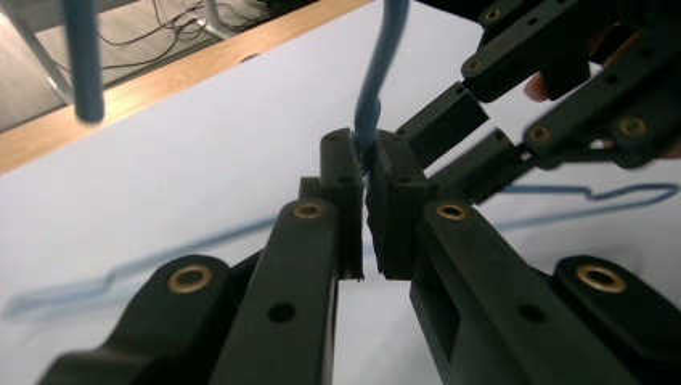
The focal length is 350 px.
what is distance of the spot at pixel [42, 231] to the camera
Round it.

around 25 cm

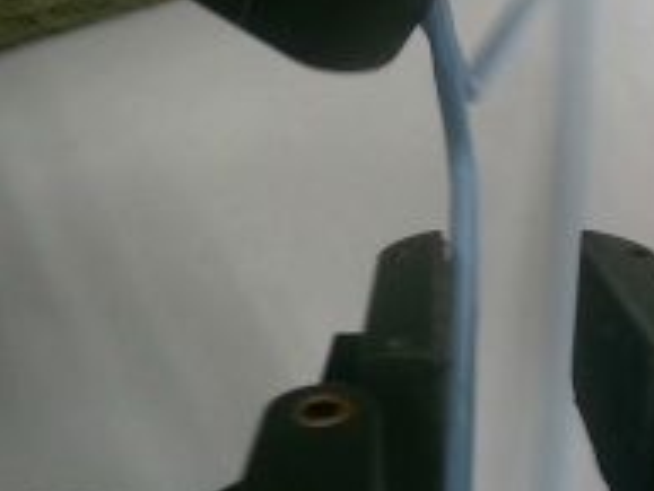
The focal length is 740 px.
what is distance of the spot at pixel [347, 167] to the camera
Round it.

around 25 cm

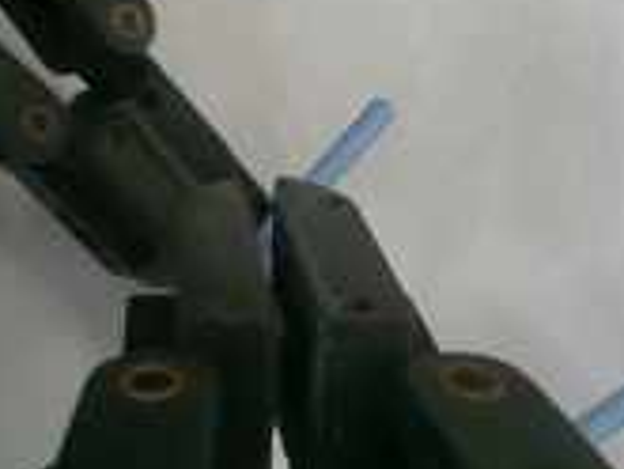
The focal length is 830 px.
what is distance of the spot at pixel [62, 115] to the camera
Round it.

around 11 cm

